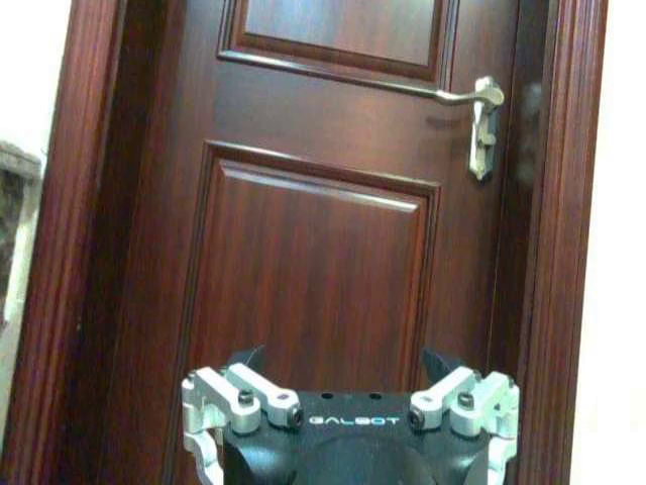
Length of the straight line joining the spot at pixel column 437, row 92 and the spot at pixel column 286, row 213 in millimetres? Number only.

320

Length of the straight line joining the spot at pixel column 311, row 57 and the spot at pixel column 549, row 91 in millimetres? Number only.

397

Length of the straight line joining the spot at pixel column 87, row 290 and the spot at pixel column 272, row 349 in millimetres? Number only.

299

